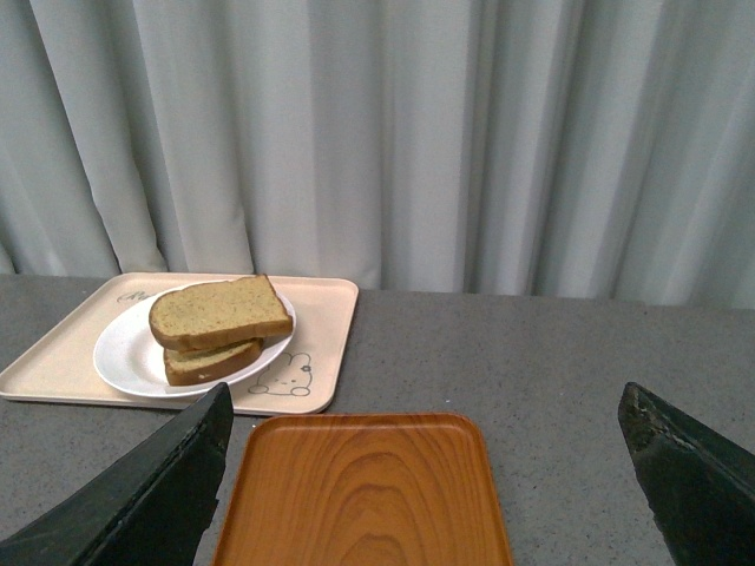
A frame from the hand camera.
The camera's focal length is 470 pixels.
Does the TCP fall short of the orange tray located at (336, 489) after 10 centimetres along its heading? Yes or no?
Yes.
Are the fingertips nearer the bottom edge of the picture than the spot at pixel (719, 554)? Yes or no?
No.
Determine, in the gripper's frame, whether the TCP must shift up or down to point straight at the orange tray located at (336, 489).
Shift down.
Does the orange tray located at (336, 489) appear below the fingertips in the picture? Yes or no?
Yes.
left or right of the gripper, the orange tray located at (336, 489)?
For the orange tray located at (336, 489), it's left.
